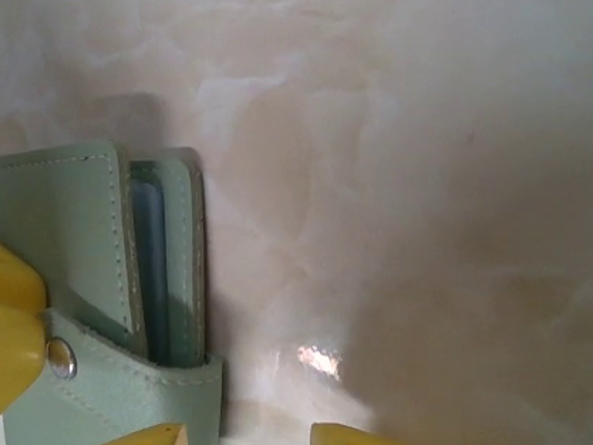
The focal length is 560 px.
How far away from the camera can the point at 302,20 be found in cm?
9.5

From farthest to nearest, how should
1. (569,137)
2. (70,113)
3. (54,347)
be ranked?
1. (70,113)
2. (54,347)
3. (569,137)

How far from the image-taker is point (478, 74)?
0.261 feet

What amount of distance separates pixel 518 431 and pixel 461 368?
0.038 ft

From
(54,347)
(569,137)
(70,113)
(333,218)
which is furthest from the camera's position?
(70,113)

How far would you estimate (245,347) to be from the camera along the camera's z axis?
0.114 metres

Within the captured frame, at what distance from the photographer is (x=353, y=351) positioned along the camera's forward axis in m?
0.098

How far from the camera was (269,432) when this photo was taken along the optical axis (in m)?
0.113

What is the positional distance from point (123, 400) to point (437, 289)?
0.067 meters

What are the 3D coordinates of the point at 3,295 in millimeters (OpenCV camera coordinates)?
(-68, 17, 123)

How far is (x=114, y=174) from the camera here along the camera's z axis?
10.9 cm

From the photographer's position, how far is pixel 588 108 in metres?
0.072

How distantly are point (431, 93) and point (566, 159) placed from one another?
0.067ft

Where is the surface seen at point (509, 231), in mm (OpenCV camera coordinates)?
(29, 1, 80)

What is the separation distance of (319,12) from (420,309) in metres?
0.051

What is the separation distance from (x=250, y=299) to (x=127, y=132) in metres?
0.049

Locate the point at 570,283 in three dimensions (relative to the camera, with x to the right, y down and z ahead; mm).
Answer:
(36, 8, 76)

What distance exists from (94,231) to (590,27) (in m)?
0.092

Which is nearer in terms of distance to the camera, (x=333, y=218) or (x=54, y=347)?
(x=333, y=218)

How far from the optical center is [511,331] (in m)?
0.082

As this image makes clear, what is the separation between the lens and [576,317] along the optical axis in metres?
0.077

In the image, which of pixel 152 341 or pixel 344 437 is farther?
pixel 152 341

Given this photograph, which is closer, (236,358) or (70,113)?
(236,358)
